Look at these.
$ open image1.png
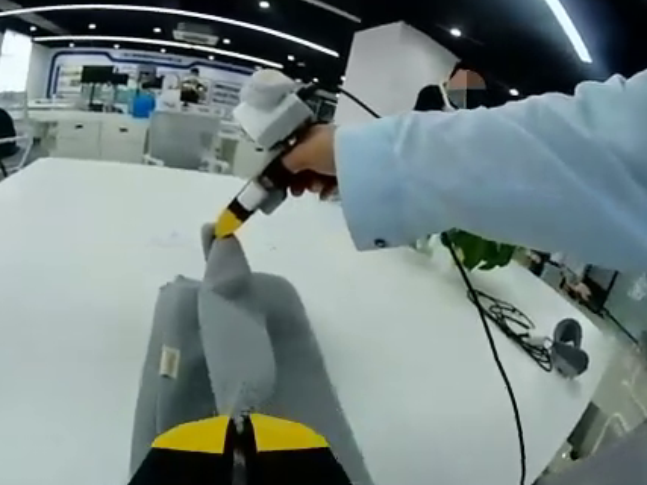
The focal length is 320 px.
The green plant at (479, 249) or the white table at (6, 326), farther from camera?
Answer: green plant
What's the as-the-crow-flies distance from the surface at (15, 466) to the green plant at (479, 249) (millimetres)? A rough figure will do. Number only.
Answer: 902
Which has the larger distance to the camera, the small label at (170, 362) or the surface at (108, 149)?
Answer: surface at (108, 149)
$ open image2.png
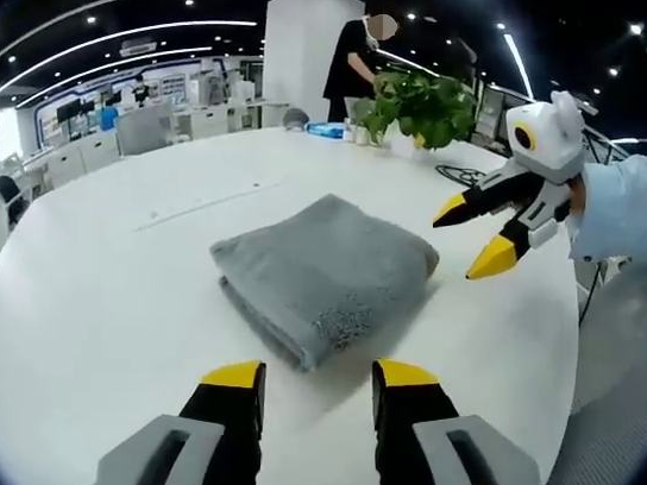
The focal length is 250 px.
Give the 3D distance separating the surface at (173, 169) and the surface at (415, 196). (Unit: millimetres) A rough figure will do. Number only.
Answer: 585
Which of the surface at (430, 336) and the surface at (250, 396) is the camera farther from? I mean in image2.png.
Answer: surface at (430, 336)
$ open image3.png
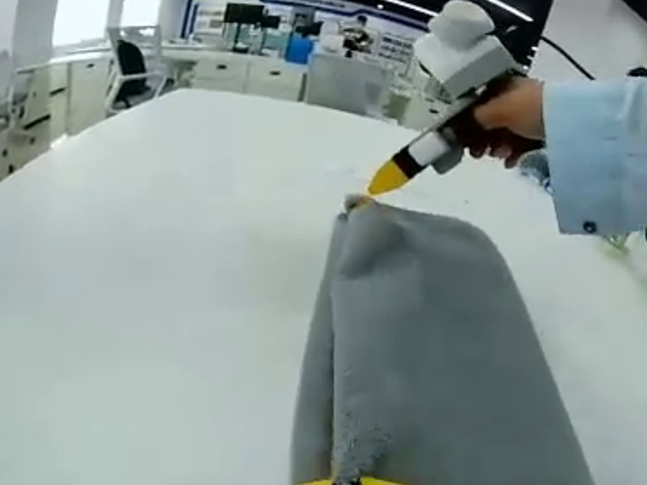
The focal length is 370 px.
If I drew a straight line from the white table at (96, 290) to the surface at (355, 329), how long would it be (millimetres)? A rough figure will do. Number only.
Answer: 189
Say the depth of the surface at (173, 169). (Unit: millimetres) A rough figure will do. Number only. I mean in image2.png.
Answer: 553
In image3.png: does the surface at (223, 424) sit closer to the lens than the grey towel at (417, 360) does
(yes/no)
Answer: Yes
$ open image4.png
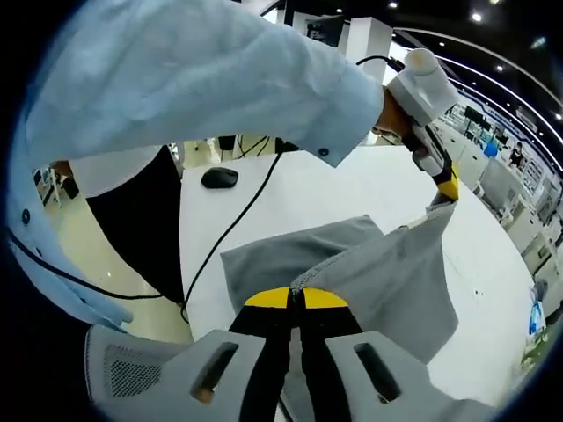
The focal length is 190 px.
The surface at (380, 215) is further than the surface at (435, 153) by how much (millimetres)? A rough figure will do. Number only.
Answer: 267
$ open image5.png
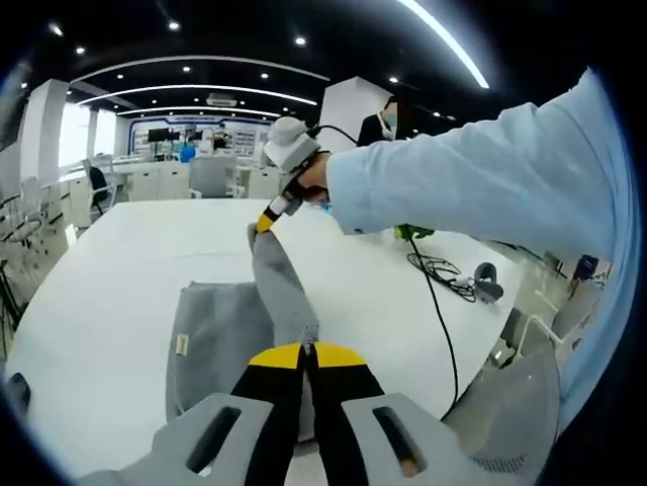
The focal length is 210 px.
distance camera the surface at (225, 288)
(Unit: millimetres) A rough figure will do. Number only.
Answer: 413
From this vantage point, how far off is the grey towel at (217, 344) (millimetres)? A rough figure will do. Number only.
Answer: 281
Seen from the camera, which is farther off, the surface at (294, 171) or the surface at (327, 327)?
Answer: surface at (327, 327)
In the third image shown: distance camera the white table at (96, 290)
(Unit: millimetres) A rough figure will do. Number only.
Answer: 233
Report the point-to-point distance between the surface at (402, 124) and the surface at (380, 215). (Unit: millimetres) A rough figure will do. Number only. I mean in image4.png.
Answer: 301
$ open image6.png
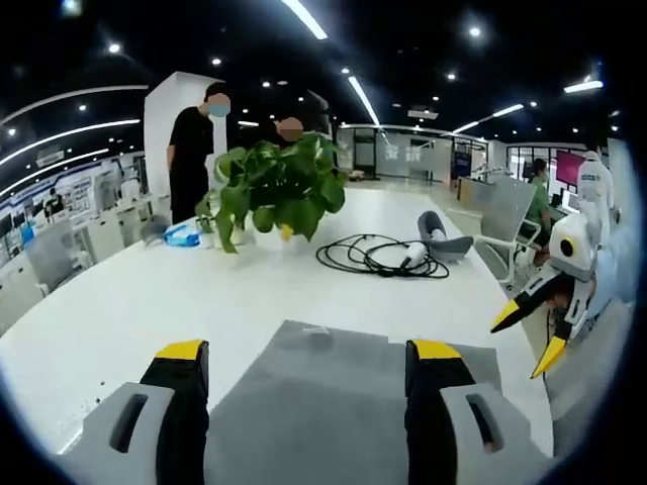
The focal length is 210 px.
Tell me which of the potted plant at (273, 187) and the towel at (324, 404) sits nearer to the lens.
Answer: towel
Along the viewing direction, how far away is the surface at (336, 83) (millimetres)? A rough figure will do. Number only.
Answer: 3528
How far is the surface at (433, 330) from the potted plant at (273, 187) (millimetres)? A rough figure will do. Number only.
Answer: 416
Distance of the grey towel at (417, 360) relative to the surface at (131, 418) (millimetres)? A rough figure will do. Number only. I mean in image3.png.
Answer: 164
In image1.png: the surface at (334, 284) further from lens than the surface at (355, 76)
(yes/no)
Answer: No
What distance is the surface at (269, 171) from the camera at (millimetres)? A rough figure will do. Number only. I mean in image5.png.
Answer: 2692
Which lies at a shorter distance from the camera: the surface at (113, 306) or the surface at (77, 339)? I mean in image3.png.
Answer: surface at (77, 339)
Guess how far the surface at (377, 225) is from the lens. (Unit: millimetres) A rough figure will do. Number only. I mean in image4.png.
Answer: 401
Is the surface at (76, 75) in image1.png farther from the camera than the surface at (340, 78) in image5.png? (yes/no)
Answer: Yes
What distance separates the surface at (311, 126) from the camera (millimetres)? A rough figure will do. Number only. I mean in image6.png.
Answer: 1692
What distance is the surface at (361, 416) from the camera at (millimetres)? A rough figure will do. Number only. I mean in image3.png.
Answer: 158
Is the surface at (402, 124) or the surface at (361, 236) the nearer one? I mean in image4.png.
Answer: surface at (402, 124)
